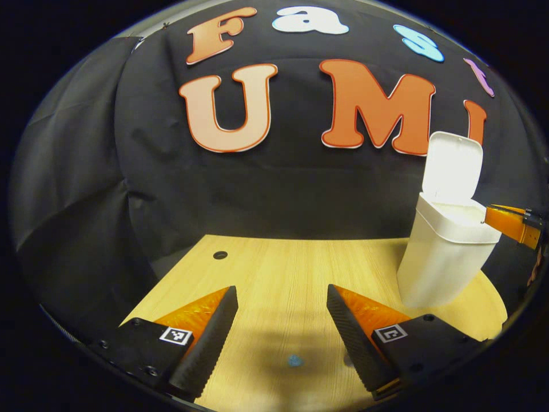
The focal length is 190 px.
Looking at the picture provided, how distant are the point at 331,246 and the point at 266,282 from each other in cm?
24.0

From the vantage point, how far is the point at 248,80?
38.7 centimetres

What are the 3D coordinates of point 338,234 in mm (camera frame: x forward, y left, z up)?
(553, -206, -102)

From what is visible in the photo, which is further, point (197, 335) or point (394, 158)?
point (394, 158)

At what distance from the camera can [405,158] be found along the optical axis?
0.401m

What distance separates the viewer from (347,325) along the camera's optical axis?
8.5 cm

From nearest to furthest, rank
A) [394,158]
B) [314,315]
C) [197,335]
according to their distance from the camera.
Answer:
[197,335], [314,315], [394,158]

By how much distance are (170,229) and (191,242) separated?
0.103m

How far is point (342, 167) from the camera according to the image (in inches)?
18.14

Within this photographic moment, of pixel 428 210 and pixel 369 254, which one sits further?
pixel 369 254

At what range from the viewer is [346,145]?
1.404 ft

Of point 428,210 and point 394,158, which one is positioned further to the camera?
point 394,158

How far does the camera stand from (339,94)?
1.208 feet

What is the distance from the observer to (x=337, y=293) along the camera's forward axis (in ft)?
0.404

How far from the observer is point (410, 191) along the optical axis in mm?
434

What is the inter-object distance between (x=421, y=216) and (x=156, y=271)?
87.7 cm

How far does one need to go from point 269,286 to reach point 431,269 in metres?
0.362

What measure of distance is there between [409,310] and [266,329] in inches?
11.72

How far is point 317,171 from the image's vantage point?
479 millimetres

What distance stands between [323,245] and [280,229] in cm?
14.9

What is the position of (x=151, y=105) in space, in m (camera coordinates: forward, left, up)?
(0.442, 0.434, 0.403)

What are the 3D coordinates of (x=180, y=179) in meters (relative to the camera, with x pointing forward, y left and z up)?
(0.564, 0.320, 0.104)

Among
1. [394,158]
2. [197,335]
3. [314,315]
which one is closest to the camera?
[197,335]
